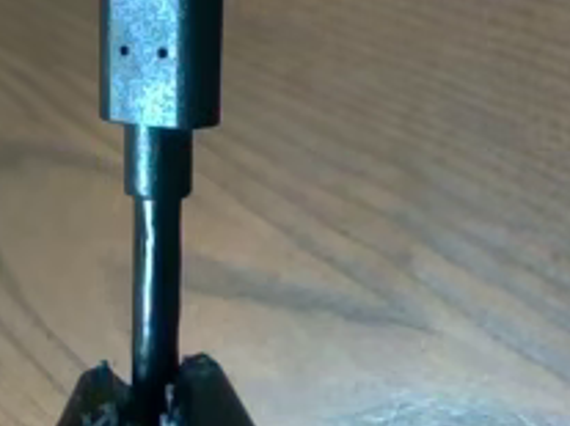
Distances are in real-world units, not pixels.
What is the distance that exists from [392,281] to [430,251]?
0.049 feet

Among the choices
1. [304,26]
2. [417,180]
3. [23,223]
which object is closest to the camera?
[417,180]

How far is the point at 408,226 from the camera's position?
0.932 ft

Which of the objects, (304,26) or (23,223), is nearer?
(304,26)

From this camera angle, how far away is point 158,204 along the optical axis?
88 millimetres

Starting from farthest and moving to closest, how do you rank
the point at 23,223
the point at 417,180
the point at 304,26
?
the point at 23,223 → the point at 304,26 → the point at 417,180

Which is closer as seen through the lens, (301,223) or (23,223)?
(301,223)

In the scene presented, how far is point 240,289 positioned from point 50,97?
12.3 centimetres

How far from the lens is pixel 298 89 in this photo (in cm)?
30.9

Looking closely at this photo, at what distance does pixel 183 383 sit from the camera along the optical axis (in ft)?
0.29

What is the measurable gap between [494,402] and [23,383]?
178 mm

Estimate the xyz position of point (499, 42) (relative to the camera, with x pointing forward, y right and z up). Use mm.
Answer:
(279, 63, 52)

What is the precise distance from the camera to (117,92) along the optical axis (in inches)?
3.47

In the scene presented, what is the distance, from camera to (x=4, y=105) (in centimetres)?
37.6

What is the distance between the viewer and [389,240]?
0.29m

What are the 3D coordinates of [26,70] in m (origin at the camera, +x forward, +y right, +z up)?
(0.372, -0.112, 0.062)

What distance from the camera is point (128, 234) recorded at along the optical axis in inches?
13.13

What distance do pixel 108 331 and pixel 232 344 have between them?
0.175ft

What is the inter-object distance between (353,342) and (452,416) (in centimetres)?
3.5

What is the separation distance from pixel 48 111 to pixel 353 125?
137mm

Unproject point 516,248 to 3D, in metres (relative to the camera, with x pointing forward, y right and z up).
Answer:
(0.269, 0.063, -0.009)

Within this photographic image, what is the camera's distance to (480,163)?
0.28 m
